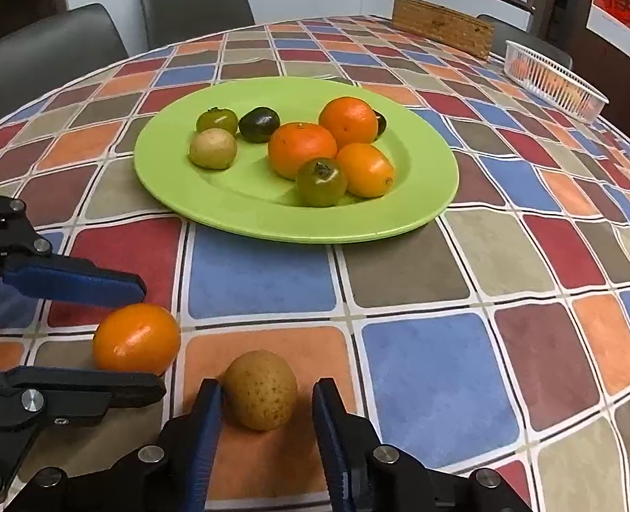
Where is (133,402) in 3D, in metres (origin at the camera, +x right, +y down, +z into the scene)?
(-0.063, 0.051, 0.104)

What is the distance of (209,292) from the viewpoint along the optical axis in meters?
0.155

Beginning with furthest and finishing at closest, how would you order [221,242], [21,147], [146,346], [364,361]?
[21,147] > [221,242] > [364,361] > [146,346]

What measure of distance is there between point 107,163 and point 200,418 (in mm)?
216

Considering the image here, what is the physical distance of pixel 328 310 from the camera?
0.156 meters

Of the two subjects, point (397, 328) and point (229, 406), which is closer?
point (229, 406)

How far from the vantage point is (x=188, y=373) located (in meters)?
0.127

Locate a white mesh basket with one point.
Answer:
(551, 82)

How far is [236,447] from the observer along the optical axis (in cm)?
11.0

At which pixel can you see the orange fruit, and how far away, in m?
(135,338), 0.109 m

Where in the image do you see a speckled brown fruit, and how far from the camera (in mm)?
[261,397], 106 mm

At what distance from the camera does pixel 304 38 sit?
523mm

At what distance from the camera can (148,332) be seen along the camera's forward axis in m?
0.112

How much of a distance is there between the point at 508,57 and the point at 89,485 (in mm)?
892

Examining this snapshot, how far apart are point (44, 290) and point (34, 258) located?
1.3cm

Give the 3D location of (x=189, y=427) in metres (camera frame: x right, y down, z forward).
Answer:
(-0.033, 0.046, 0.082)

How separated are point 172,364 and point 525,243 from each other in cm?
22.7

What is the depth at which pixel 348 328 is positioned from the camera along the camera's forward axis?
151 mm

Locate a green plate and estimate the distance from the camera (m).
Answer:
[240,210], 0.171 m

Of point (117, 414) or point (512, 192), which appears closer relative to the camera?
point (117, 414)

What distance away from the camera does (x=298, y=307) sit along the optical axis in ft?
0.510

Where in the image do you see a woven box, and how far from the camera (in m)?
[441,33], 0.687 m
